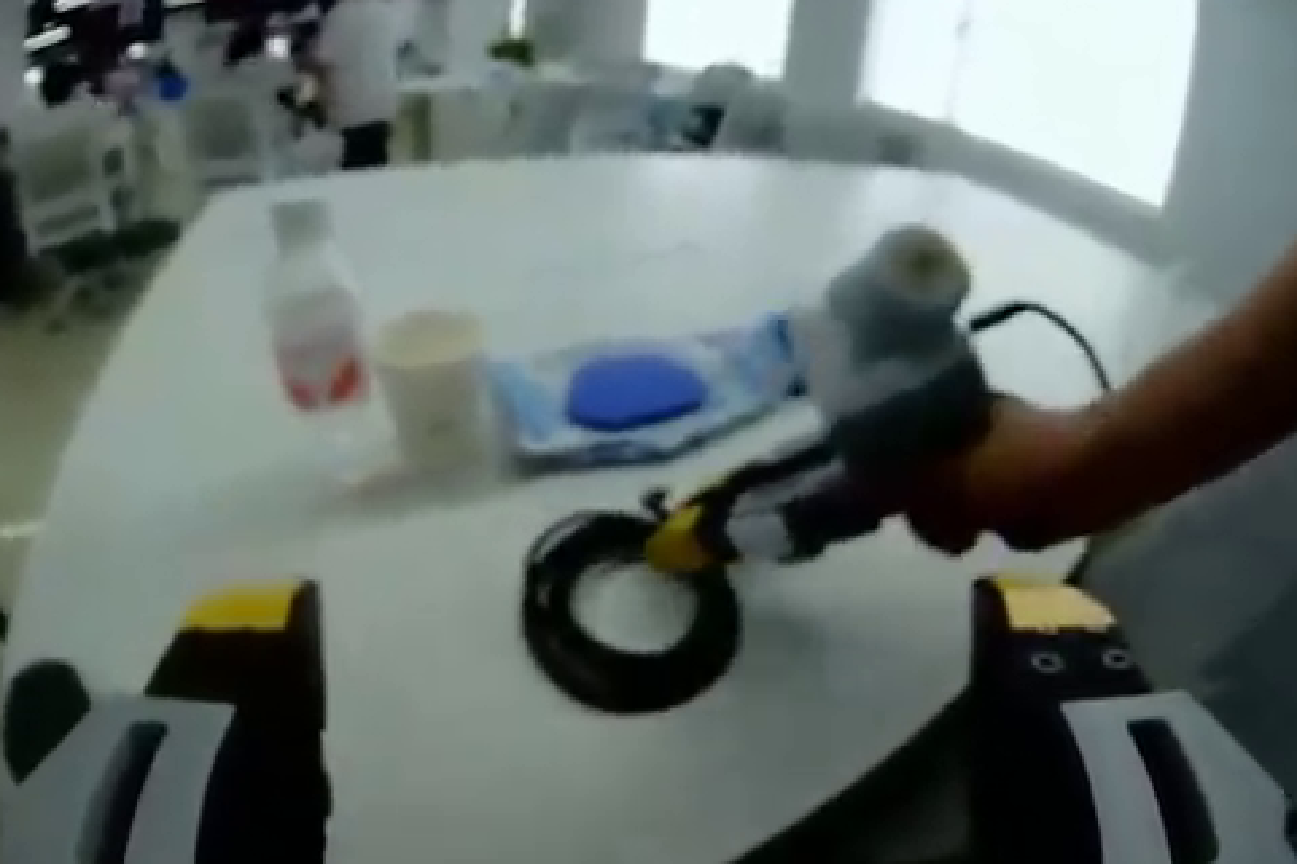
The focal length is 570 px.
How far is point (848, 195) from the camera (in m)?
1.196
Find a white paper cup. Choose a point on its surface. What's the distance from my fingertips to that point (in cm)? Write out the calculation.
Where the fingertips would meet: at (628, 570), depth ≈ 12.4 cm
White paper cup: at (429, 356), depth ≈ 30.1 cm
Ahead = object depth - fingertip depth = 30.1 - 12.4 = 17.7 cm
Right of the fingertips ≈ -11.4 cm
Down from the fingertips ≈ -4.7 cm
Distance = sqrt(ahead^2 + right^2 + down^2) = sqrt(17.7^2 + (-11.4)^2 + (-4.7)^2) = 21.6 cm
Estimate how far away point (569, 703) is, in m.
0.215
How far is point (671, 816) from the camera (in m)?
0.171
